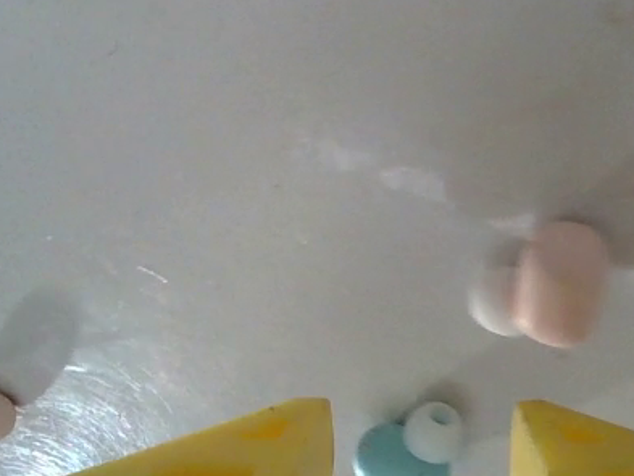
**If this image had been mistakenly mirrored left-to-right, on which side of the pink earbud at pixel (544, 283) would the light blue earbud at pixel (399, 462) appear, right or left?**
right

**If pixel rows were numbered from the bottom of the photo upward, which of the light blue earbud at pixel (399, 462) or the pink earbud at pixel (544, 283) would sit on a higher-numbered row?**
the pink earbud

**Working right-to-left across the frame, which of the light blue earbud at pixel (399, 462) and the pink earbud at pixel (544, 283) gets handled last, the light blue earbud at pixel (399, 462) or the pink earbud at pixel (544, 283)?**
the light blue earbud

